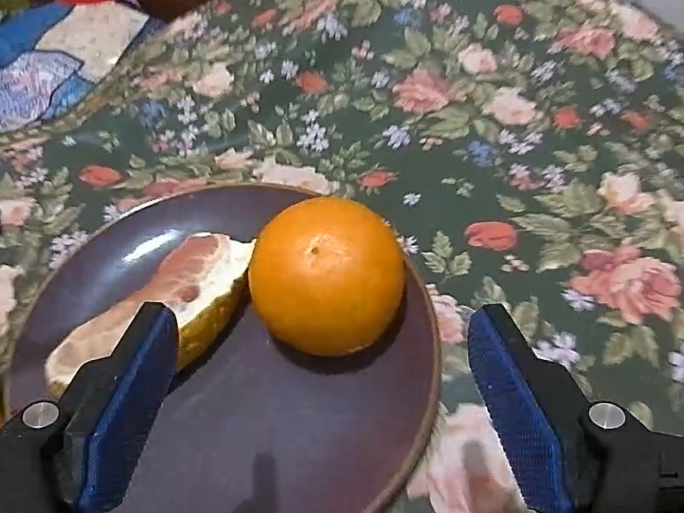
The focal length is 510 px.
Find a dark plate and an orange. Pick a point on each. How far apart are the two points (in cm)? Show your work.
Dark plate: at (277, 450), depth ≈ 18.1 cm
Orange: at (327, 264), depth ≈ 19.1 cm
Offset in the image plane ≈ 7.6 cm
Depth offset = 19.1 − 18.1 = 1.0 cm
Total distance = √(offset in the image plane² + depth offset²) = √(7.6² + 1.0²) = 7.7 cm
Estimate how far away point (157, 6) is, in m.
0.923
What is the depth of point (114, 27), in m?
0.891
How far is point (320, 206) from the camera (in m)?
0.207
